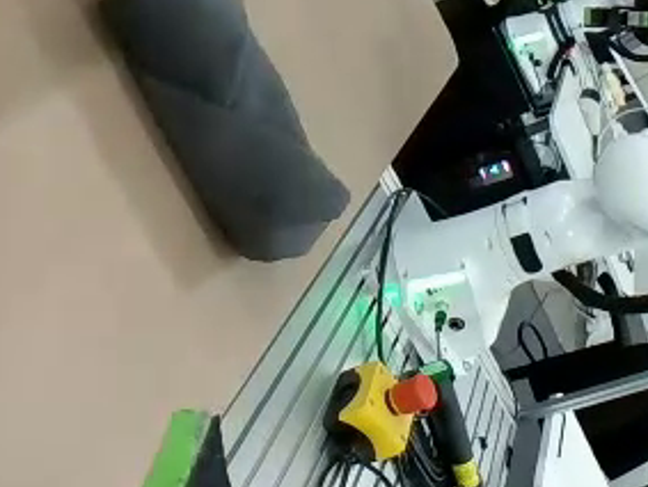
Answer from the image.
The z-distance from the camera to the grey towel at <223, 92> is 48.7 cm.
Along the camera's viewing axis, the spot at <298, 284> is 59.9 cm out.
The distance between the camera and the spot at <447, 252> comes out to 103.4 cm.
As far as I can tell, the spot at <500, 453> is 116.6 cm from the camera.
